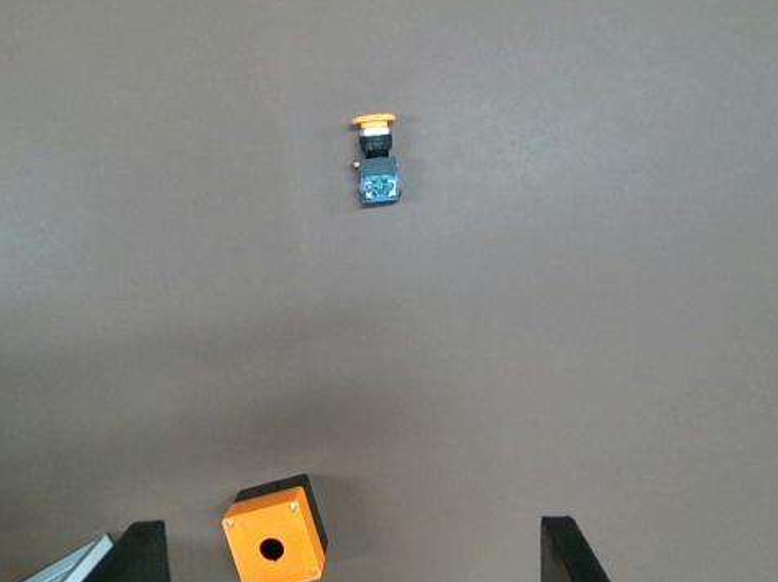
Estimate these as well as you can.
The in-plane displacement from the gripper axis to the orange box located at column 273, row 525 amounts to 94 millimetres left and 185 millimetres down.
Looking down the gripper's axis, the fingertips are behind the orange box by 377 millimetres.
